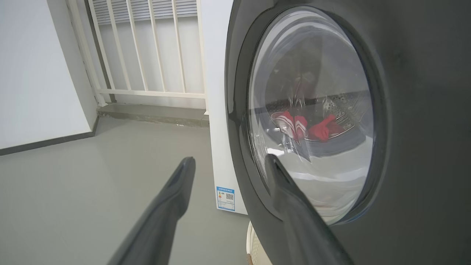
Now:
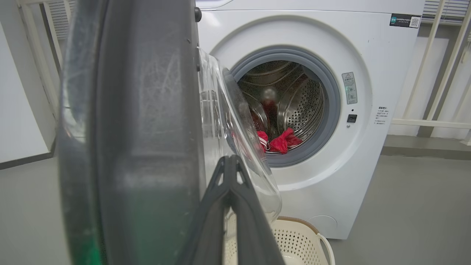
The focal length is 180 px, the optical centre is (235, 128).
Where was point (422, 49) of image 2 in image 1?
out of view
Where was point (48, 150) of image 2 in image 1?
[90, 129]
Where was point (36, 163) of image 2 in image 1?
[80, 141]
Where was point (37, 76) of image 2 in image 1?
[79, 61]
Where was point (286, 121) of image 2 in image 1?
[325, 108]
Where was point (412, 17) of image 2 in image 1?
out of view
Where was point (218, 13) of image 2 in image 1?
out of view
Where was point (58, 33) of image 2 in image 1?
[97, 19]
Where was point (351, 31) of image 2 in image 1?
out of view
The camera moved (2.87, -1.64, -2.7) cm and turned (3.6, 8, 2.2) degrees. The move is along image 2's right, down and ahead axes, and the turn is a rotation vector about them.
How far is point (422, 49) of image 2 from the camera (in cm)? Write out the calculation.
Match in image 1: out of view, so can't triangulate
Depth ≈ 95.1 cm
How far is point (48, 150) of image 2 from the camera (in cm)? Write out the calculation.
Match in image 1: (90, 129)
Lens distortion: too large to triangulate
Depth ≈ 106.8 cm
